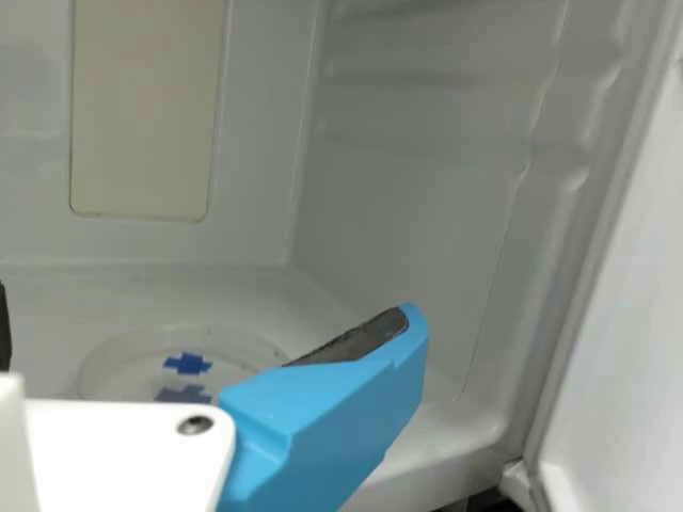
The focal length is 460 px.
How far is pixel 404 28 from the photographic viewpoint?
32.1 centimetres

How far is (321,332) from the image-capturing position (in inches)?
13.45

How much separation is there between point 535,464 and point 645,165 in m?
0.142

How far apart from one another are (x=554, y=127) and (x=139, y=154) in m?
0.315

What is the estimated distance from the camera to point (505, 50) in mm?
252

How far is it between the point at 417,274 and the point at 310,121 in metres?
0.200

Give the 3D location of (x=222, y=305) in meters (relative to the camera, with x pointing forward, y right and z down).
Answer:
(0.359, -0.095, 0.039)

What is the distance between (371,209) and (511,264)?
0.442 ft

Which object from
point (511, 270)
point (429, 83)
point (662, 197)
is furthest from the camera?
point (429, 83)

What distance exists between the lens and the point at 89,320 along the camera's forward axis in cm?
31.0

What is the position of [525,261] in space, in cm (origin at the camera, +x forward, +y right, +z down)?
(23.5, 9.0, 0.3)

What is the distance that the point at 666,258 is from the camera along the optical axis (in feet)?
0.581

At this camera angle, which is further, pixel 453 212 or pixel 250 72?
pixel 250 72

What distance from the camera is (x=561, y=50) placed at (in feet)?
0.732

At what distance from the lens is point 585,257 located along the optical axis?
207mm

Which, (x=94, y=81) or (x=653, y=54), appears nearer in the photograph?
(x=653, y=54)

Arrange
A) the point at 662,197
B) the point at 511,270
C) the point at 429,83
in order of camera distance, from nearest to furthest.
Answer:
the point at 662,197, the point at 511,270, the point at 429,83

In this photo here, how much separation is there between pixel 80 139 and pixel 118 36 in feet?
0.273

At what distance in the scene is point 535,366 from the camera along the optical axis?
230 millimetres

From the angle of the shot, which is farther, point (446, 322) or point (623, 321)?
point (446, 322)

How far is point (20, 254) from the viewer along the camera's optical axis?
14.55 inches

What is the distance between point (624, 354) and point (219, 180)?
1.109 feet

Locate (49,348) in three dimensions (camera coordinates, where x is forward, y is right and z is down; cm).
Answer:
(27.4, -17.3, 5.4)
